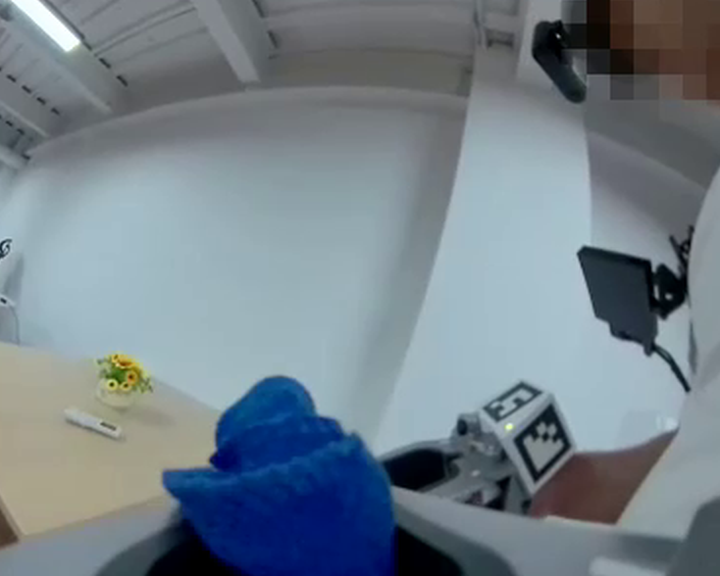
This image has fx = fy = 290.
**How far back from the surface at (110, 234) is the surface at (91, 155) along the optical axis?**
around 1.2 ft

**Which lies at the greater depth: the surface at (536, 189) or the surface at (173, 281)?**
the surface at (173, 281)

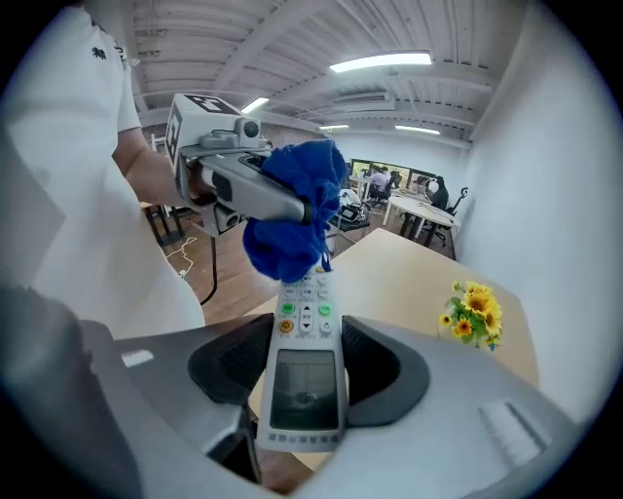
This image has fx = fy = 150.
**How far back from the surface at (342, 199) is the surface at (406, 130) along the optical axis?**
around 5.1 ft

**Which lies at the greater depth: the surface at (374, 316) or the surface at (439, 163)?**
the surface at (439, 163)

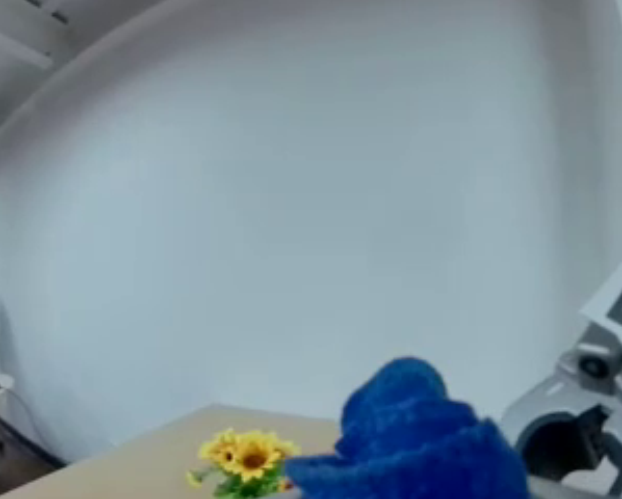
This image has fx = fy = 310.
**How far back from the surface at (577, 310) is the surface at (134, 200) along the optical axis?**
around 2.5 ft

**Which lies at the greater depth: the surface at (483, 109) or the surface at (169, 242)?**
the surface at (169, 242)

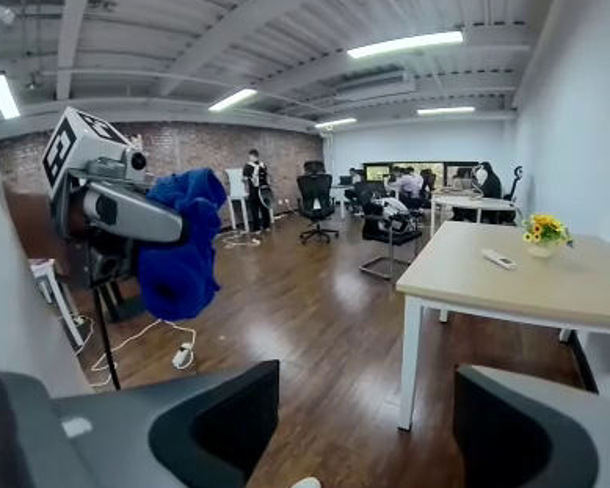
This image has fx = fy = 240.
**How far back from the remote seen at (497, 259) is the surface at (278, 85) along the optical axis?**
around 9.5 ft

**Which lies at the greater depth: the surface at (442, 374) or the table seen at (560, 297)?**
the surface at (442, 374)

